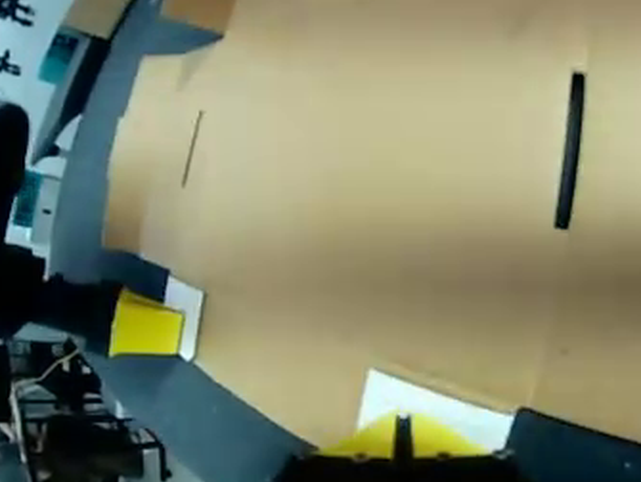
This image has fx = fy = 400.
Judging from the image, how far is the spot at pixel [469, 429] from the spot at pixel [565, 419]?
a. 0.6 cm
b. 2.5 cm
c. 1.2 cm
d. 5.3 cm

b.

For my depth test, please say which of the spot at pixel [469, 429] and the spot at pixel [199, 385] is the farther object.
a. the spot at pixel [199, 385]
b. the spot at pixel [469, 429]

a.

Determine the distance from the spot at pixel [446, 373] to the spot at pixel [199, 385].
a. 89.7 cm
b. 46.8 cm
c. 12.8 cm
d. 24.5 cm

c.

